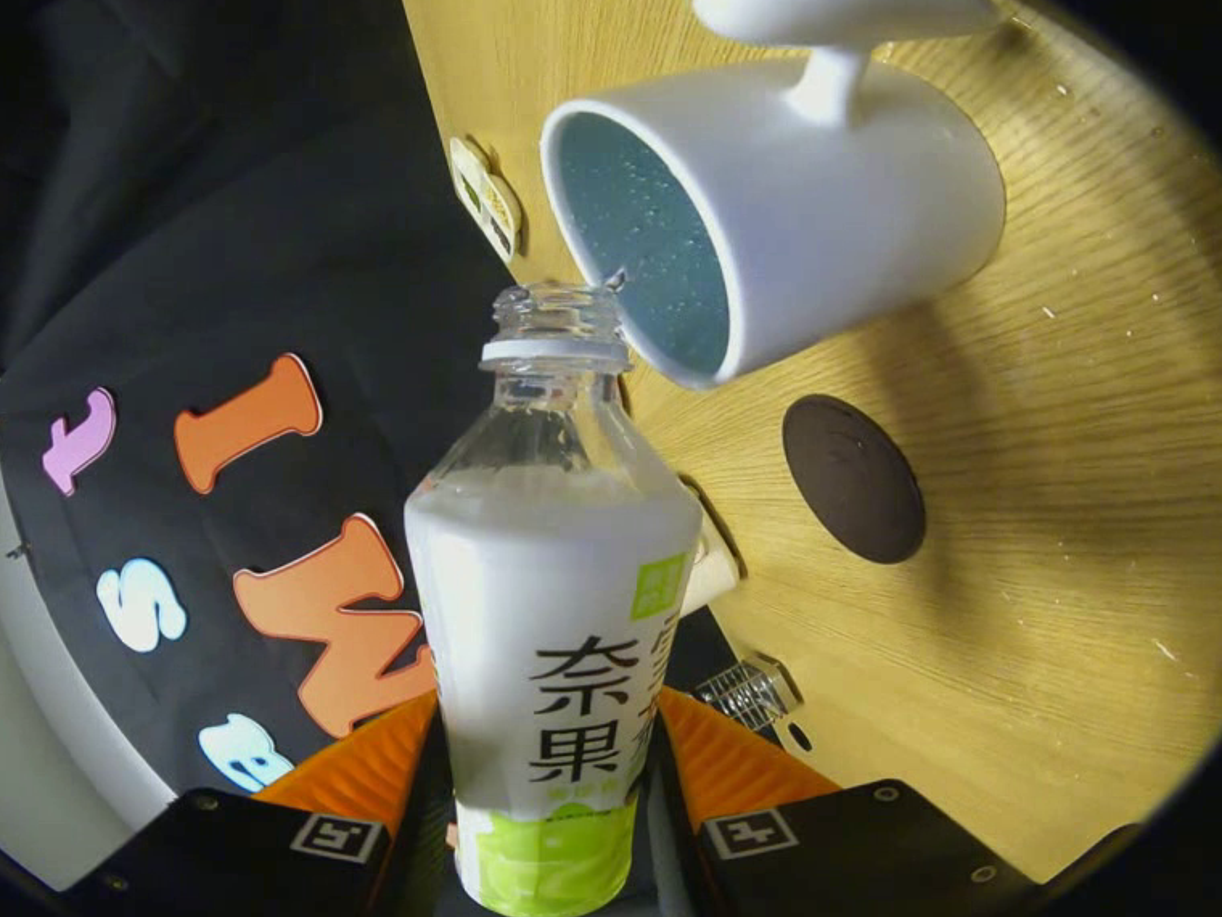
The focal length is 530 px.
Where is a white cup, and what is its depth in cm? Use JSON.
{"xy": [791, 208], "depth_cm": 6.3}
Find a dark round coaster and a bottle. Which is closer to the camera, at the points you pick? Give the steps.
Dark round coaster: at (852, 478), depth ≈ 21.6 cm
Bottle: at (550, 642), depth ≈ 8.6 cm
Compare the depths: 8.6 < 21.6
Answer: bottle
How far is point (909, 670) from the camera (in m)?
0.230
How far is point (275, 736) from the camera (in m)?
0.734
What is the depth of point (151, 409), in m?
0.788
